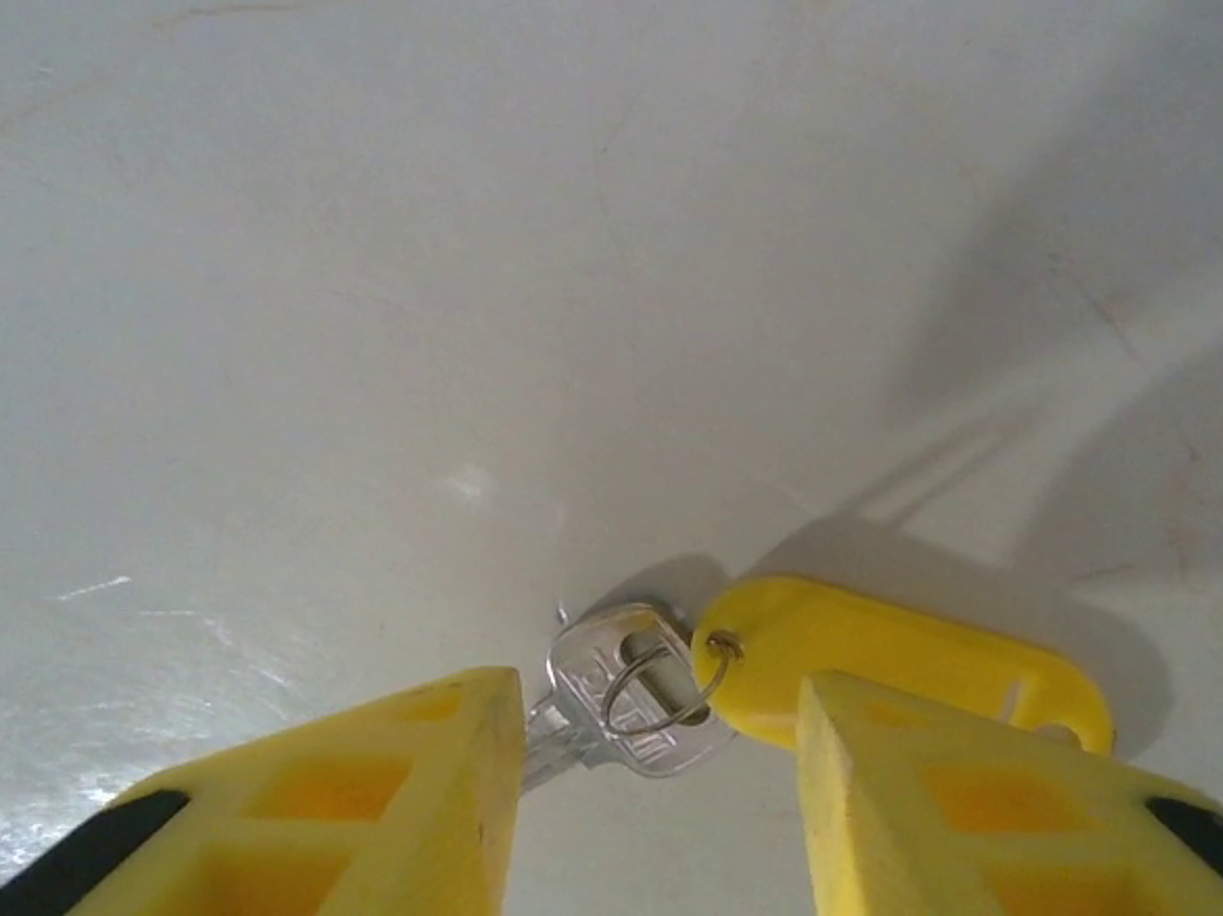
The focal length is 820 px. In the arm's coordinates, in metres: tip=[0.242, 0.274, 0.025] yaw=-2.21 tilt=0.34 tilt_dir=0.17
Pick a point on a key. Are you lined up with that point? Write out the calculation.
Key: pixel (612, 718)
Going straight down, the gripper lands at: (681, 662)
Gap right in the image ~ -0.009 m
Gap up in the image ~ -0.011 m
Image right, in the arm's axes = (cos(yaw), sin(yaw)) = (cos(-2.21), sin(-2.21)) = (-0.597, -0.803)
Image up, in the arm's axes = (-sin(yaw), cos(yaw)) = (0.803, -0.597)
Move = gap right * image right + gap up * image up = -0.009 * (-0.597, -0.803) + (-0.011) * (0.803, -0.597) = (-0.003, 0.014) m
New position = tip + move = (0.242, 0.274) + (-0.003, 0.014) = (0.239, 0.288) m
Distance to move = sqrt((-0.003)**2 + 0.014**2) = 0.014 m
Lined up (within 0.02 m)? 0.014 < 0.02, so yes
